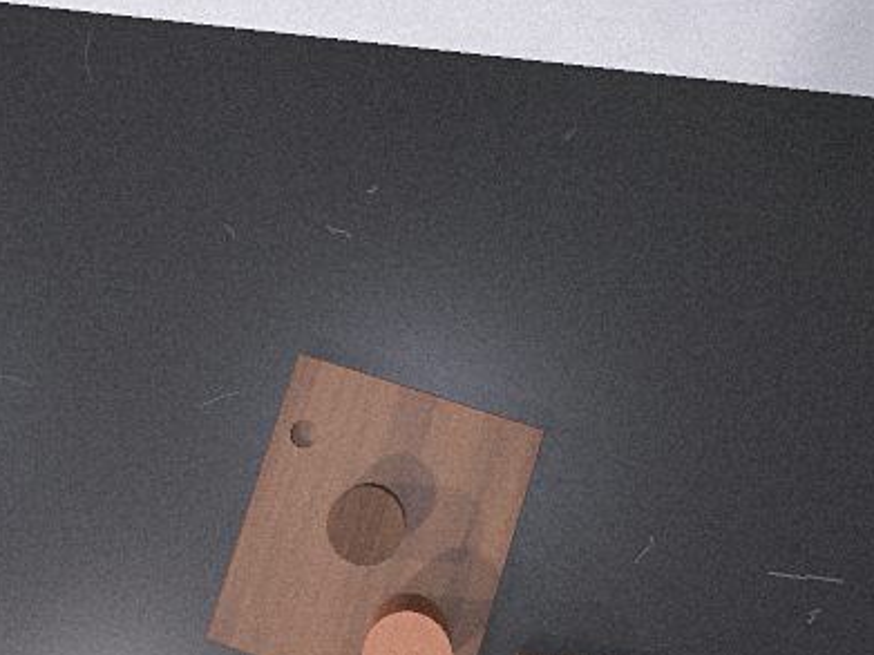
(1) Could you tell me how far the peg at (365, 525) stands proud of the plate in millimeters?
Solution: 15 millimetres.
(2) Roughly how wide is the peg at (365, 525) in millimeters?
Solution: 24 millimetres.
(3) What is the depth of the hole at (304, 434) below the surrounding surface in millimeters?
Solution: 4 millimetres.
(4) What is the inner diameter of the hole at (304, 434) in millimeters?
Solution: 9 millimetres.
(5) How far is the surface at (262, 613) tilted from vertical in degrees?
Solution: 90°.
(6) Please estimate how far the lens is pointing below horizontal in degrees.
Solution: 82°.
